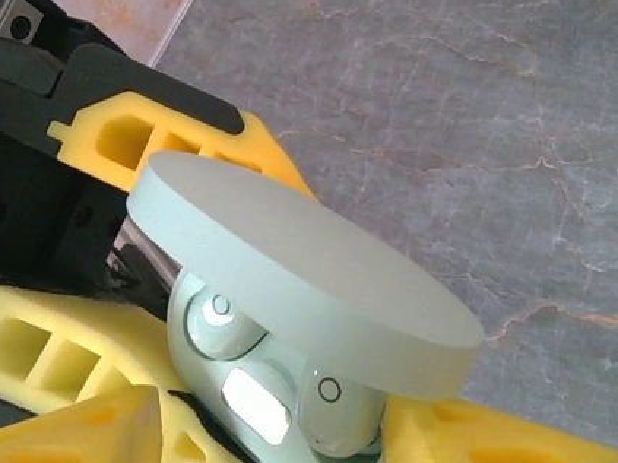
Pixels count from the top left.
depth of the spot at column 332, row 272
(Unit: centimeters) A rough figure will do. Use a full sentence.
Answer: The depth of the spot at column 332, row 272 is 8 cm.
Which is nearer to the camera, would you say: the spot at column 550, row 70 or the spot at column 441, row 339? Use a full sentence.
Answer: Weighing the spot at column 550, row 70 against the spot at column 441, row 339 for camera distance, the nearer is the spot at column 441, row 339.
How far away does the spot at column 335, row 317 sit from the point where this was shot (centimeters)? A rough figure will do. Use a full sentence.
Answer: The camera is separated from the spot at column 335, row 317 by 7 cm.
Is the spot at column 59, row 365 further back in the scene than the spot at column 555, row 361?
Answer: nope
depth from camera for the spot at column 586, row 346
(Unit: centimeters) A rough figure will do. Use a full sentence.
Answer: From the lens, the spot at column 586, row 346 is about 36 cm away.
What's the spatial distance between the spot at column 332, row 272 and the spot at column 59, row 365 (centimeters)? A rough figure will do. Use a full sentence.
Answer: The distance of the spot at column 332, row 272 from the spot at column 59, row 365 is about 7 cm.
